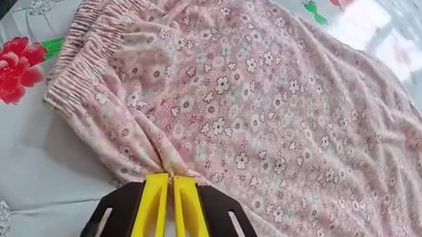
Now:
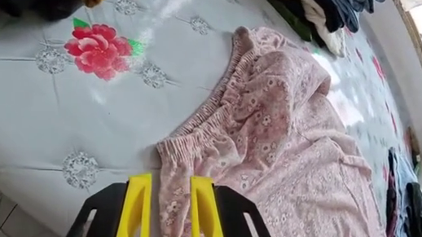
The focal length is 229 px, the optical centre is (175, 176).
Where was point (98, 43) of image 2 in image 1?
[8, 62]
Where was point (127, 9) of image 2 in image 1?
[42, 8]
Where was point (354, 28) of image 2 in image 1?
out of view
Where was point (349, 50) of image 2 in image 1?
out of view
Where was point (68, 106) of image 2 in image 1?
out of view
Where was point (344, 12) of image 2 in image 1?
out of view
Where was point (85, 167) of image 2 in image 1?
out of view
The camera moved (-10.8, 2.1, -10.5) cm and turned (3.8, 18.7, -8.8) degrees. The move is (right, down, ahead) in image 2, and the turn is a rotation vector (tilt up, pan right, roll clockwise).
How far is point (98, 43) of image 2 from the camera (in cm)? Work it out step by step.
Match in image 1: (8, 62)
Lens distortion: too large to triangulate
Depth ≈ 22.7 cm
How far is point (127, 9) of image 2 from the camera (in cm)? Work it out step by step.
Match in image 1: (42, 8)
Lens distortion: too large to triangulate
Depth ≈ 25.0 cm
